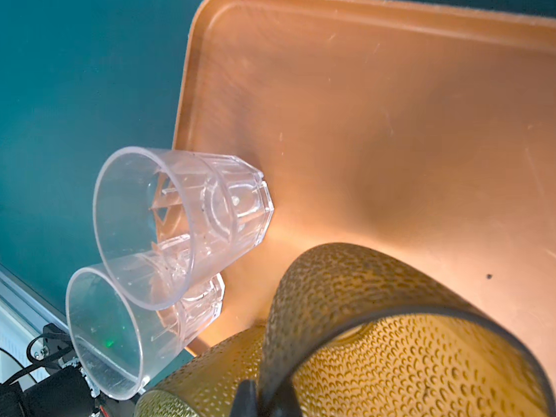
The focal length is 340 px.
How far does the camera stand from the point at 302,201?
0.227 meters

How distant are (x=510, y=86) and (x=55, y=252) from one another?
47.2cm

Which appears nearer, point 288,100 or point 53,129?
point 288,100

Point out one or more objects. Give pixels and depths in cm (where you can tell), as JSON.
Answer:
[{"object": "dark brown glass", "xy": [409, 395]}, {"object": "orange tray", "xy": [445, 136], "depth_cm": 18.3}]

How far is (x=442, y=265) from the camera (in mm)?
193

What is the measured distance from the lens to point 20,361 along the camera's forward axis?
19.79 inches

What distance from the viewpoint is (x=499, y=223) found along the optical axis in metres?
0.178

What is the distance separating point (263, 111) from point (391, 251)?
11.8 centimetres

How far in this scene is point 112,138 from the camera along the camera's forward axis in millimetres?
317

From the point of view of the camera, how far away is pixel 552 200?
167 mm

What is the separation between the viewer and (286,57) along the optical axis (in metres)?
0.216

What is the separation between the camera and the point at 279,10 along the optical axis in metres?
0.214

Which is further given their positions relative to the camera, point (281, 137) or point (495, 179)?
point (281, 137)

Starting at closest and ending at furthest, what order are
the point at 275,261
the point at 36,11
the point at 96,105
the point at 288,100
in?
the point at 288,100, the point at 275,261, the point at 96,105, the point at 36,11

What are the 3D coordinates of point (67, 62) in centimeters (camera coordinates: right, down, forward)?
(-22.2, -14.4, 33.4)

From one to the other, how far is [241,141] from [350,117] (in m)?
0.079

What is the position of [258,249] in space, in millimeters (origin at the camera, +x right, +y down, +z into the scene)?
(-15, 28, 250)

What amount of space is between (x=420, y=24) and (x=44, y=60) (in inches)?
15.12
